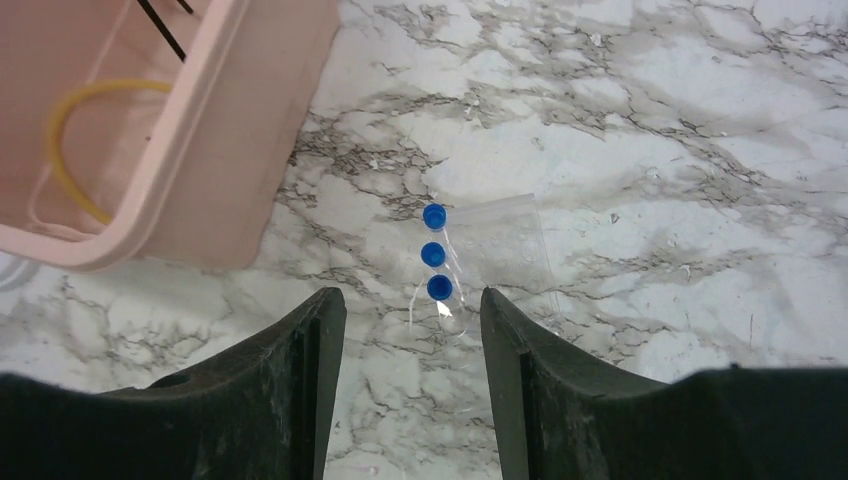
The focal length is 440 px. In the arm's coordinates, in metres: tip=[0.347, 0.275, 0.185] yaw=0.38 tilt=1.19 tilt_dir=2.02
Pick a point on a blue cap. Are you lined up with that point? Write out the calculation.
Blue cap: pixel (440, 287)
Going straight down, the gripper lands at: (455, 340)
Gap right in the image ≈ 0.001 m
Gap up in the image ≈ 0.020 m
Image right, in the arm's axes = (cos(yaw), sin(yaw)) = (cos(0.38), sin(0.38)) = (0.929, 0.371)
Image up, in the arm's axes = (-sin(yaw), cos(yaw)) = (-0.371, 0.929)
Move = gap right * image right + gap up * image up = 0.001 * (0.929, 0.371) + 0.020 * (-0.371, 0.929) = (-0.006, 0.019) m
Goal = tip + move = (0.347, 0.275) + (-0.006, 0.019) = (0.341, 0.294) m
Length of the move = sqrt((-0.006)^2 + 0.019^2) = 0.01992 m
Lined up (within 0.02 m)? 0.01992 < 0.02, so yes
